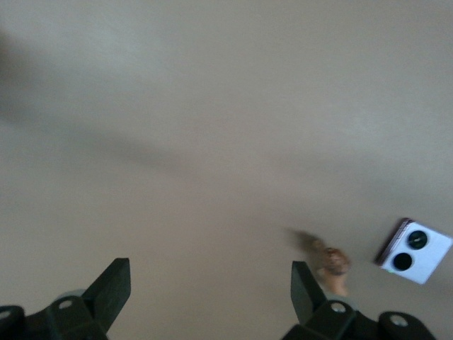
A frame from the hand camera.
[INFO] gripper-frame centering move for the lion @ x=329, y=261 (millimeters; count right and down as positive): [149, 78]
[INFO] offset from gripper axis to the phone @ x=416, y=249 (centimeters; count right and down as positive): [29.0, 7.3]
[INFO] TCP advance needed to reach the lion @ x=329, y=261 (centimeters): 20.7
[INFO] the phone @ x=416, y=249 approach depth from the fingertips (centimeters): 23.6
